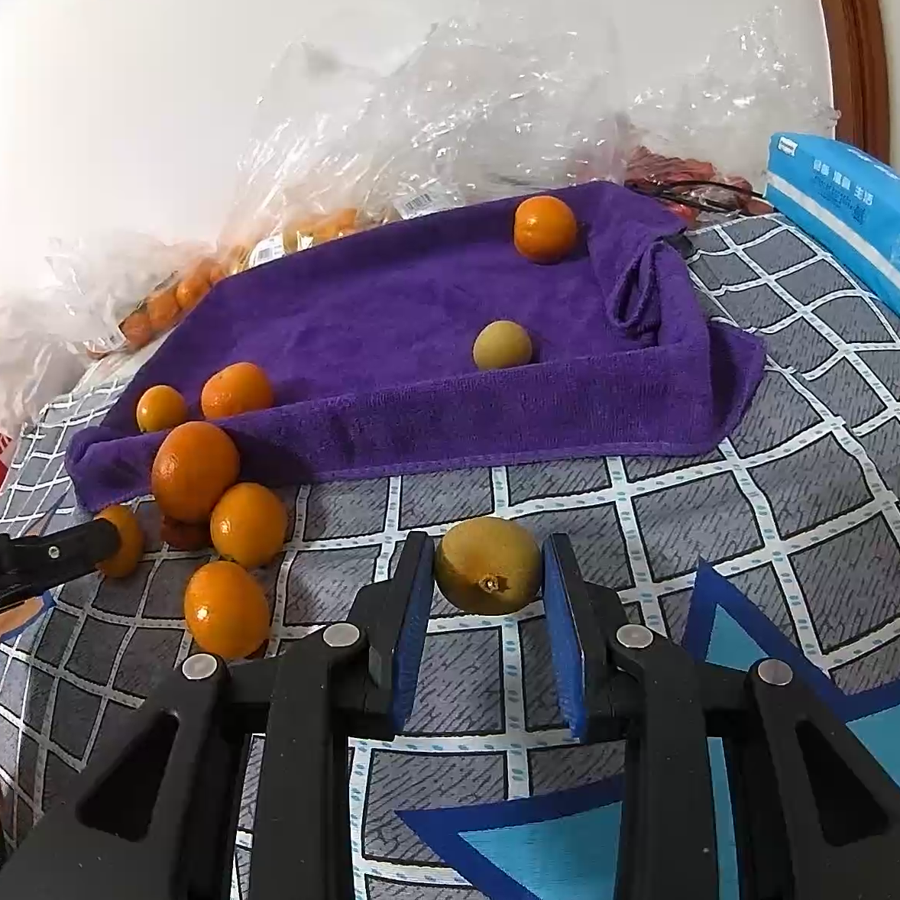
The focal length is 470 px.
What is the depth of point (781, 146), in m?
0.22
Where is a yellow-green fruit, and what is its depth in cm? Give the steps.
Position in the image: (489, 566)
Opposite edges: (488, 516), (488, 615)
Apparent span = 615 - 516 = 99 px
True span ~ 2.5 cm
Depth = focal length * true span / apparent span = 470 * 2.5 / 99 = 11.9 cm
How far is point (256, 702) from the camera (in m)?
0.06
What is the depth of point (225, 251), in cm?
41.8
